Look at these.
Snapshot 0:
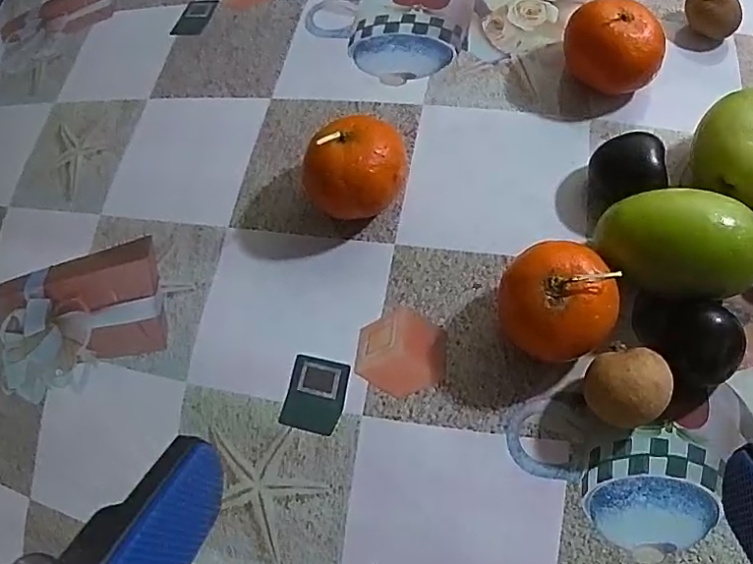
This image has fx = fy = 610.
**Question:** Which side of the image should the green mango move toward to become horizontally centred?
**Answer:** left

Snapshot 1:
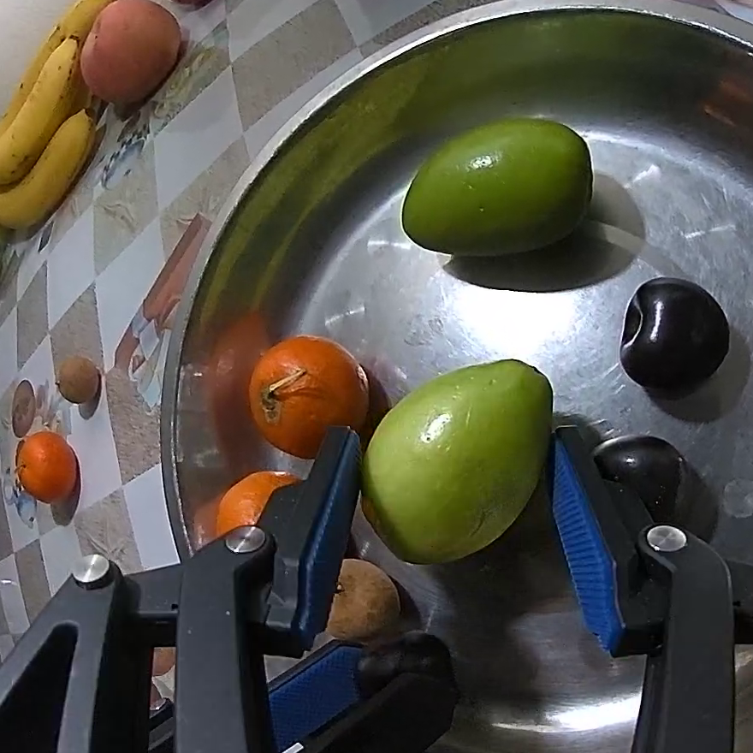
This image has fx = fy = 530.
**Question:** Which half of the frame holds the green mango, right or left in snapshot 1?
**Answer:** right

